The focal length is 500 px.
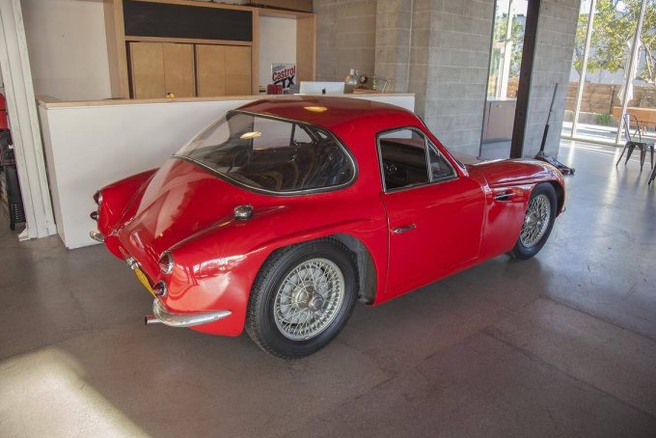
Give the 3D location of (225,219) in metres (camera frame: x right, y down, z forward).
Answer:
(-0.52, 0.00, 2.54)

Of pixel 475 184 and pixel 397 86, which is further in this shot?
pixel 397 86

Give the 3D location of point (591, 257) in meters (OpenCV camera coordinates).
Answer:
(2.25, 0.33, 4.29)

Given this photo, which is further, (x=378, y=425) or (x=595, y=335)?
(x=595, y=335)

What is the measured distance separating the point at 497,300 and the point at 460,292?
251mm

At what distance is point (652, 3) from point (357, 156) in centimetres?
1025

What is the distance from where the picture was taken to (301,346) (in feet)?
8.89

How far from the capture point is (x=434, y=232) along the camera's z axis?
10.2 ft

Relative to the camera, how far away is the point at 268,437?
2.17m

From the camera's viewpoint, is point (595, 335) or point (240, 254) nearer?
point (240, 254)

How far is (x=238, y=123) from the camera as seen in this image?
3317 mm

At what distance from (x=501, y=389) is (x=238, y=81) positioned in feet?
20.0

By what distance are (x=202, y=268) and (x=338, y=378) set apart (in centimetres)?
91

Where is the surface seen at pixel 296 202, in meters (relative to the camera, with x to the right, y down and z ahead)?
(-0.16, -0.09, 2.65)

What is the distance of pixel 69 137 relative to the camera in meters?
4.02

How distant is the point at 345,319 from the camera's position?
9.46 ft

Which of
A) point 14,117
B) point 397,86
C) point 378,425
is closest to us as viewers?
point 378,425

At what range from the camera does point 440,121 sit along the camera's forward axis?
23.1 feet

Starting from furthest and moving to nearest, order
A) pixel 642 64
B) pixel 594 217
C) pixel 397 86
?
pixel 642 64, pixel 397 86, pixel 594 217

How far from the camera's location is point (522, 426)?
2271 mm

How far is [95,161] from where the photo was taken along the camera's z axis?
4200 mm

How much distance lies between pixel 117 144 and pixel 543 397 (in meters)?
3.67

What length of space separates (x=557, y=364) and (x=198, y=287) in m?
1.95
